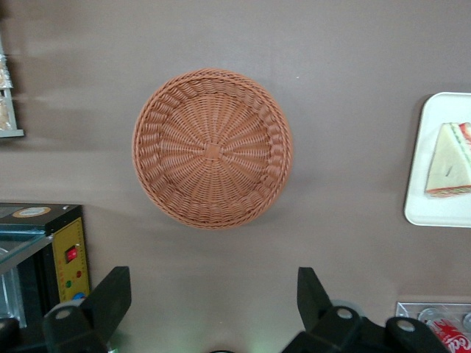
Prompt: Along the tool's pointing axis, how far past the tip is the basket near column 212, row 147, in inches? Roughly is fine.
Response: 16 in

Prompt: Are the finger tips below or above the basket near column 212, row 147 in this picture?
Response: below

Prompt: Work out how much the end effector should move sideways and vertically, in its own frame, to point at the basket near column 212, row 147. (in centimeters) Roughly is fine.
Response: 3 cm to the left, 5 cm up

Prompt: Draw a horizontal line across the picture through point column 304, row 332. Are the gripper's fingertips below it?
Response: no

